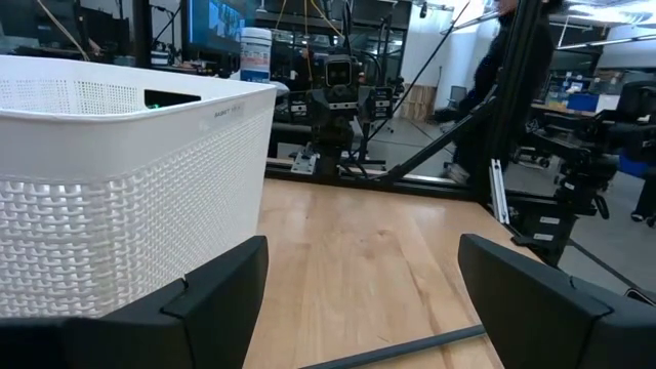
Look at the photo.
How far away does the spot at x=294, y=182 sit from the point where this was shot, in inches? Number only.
30.0
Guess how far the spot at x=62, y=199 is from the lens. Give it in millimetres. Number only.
122
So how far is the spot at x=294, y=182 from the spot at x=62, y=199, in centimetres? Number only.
64.1
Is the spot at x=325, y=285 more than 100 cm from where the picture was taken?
No.
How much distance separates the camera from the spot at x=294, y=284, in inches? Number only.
16.0
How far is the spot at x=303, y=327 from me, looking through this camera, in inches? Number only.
13.4
